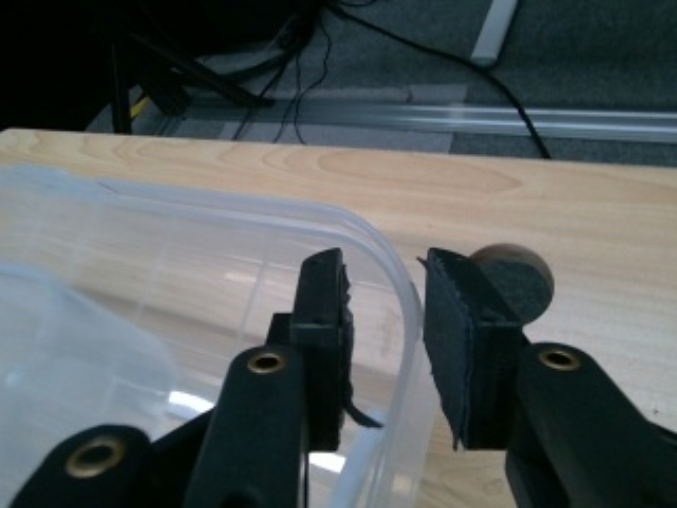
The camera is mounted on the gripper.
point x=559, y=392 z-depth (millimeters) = 62
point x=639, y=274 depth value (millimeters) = 224
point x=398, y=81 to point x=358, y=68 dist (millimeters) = 151
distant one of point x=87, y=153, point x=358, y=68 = point x=358, y=68
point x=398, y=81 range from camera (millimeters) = 1295
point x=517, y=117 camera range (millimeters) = 1101
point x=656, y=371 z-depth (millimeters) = 202
